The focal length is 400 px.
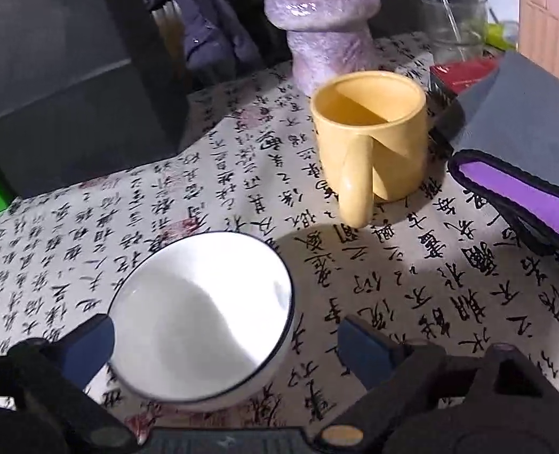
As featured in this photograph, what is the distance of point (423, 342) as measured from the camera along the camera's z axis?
237mm

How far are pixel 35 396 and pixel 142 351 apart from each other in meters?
0.176

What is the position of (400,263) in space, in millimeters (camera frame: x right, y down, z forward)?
(90, 27, 286)

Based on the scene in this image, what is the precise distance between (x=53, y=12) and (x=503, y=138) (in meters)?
0.441

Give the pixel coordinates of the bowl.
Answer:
(205, 315)

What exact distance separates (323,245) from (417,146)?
0.361 ft

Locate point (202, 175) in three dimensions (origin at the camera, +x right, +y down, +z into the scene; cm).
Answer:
(-8.2, -5.6, 42.2)

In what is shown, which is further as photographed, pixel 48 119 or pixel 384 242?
pixel 48 119

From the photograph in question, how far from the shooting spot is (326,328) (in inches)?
10.35

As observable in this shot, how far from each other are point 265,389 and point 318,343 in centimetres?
4.6

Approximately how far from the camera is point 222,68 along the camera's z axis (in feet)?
3.448

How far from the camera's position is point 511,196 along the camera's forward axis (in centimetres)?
25.9

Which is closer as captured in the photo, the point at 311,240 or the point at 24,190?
the point at 311,240

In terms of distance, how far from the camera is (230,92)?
56.0 centimetres

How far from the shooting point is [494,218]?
0.943 ft

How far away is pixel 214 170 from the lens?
0.425 metres

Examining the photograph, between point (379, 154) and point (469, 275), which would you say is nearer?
point (469, 275)

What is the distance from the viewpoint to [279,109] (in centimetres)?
48.3
